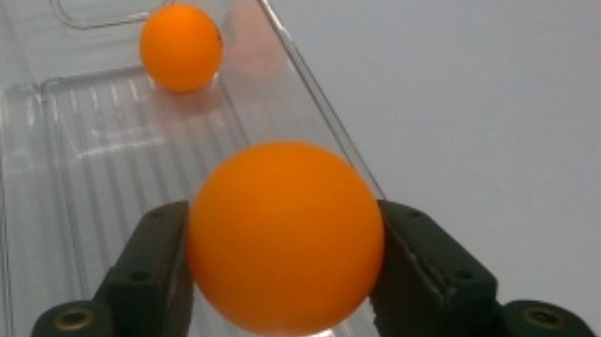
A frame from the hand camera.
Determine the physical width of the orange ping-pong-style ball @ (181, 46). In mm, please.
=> 38
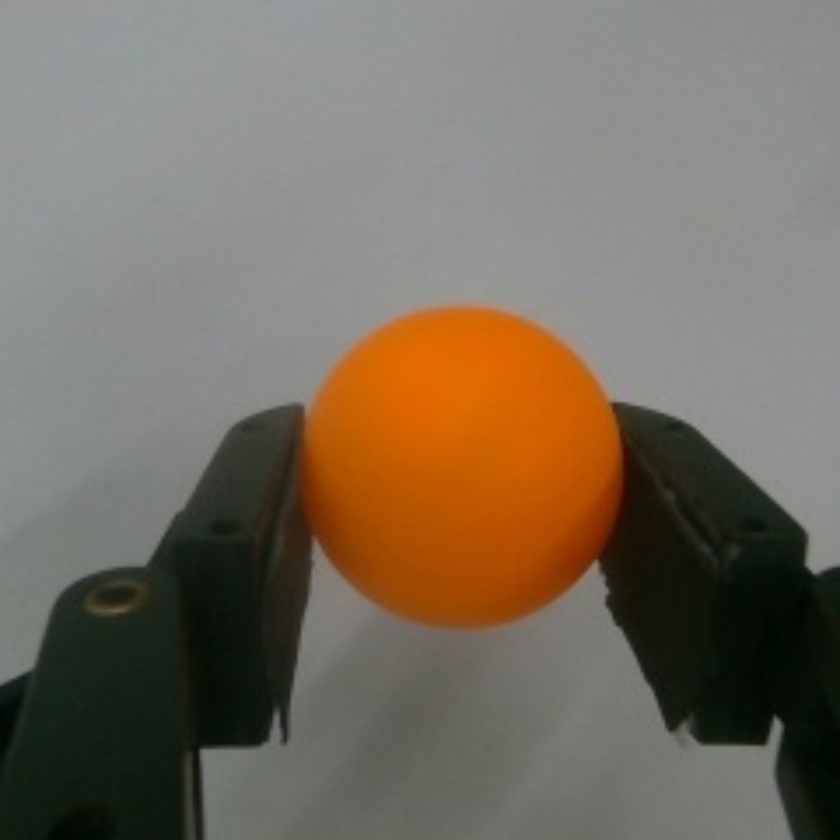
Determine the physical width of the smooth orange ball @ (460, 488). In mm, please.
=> 35
